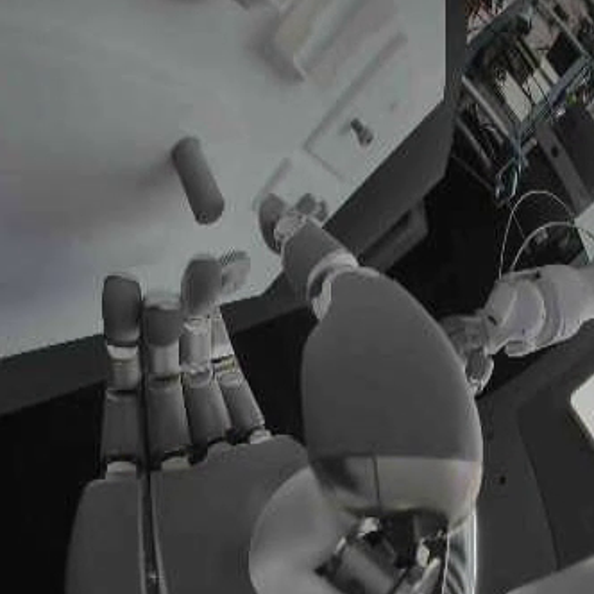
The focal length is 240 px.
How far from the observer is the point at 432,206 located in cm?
268.8

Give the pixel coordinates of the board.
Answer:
(65, 86)

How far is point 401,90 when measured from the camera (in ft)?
0.61

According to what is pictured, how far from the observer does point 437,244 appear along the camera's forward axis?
268.2cm

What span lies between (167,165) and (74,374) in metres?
0.27

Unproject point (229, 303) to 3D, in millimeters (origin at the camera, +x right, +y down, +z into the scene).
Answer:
(-106, 8, 369)

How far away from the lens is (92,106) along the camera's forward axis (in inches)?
2.67

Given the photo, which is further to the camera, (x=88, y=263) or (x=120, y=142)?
(x=88, y=263)

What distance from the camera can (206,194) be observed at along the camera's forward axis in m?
0.10

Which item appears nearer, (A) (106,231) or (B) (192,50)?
(B) (192,50)

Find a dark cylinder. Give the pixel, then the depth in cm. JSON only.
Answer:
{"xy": [199, 179], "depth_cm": 10.1}

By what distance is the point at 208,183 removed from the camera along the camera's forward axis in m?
0.10

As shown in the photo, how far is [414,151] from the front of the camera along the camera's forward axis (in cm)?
33.9

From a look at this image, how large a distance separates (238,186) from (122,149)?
0.315 feet

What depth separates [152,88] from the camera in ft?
0.27

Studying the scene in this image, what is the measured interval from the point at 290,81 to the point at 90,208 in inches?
5.36

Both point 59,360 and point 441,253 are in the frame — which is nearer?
point 59,360

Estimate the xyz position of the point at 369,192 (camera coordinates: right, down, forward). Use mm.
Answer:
(120, -136, 372)

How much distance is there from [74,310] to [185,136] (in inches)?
5.78
